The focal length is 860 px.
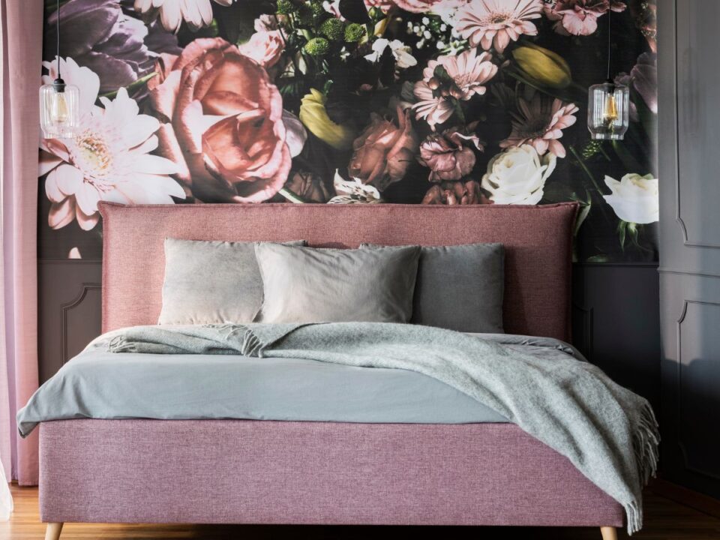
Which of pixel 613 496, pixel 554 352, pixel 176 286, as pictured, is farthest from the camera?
pixel 176 286

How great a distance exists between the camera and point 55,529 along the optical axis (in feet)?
8.98

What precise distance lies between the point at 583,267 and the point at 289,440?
195 cm

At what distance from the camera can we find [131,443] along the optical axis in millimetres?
2689

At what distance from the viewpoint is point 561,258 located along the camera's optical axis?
13.0 ft

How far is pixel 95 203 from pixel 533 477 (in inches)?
93.9

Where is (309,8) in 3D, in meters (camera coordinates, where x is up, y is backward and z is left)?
(1.22, -3.99, 0.24)

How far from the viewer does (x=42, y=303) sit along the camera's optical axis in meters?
3.97

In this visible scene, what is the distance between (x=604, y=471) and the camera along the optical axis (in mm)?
2621

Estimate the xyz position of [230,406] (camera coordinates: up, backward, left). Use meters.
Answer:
(-0.43, -2.69, 0.41)

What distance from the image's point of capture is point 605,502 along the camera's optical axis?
2.71m

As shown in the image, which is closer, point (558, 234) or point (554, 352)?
point (554, 352)

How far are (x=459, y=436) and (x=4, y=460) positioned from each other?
2.08 metres

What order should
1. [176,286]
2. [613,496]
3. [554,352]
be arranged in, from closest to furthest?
1. [613,496]
2. [554,352]
3. [176,286]

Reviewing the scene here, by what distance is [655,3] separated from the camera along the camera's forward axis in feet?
13.1

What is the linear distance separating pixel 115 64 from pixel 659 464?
3093mm

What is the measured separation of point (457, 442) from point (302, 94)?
77.0 inches

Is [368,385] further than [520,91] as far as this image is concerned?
No

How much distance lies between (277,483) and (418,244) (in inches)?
61.3

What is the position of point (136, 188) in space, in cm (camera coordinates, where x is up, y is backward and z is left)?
(38, -399, 105)

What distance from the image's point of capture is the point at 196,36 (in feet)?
13.0

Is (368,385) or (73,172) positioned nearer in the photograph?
(368,385)

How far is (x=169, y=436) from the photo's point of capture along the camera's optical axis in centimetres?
269
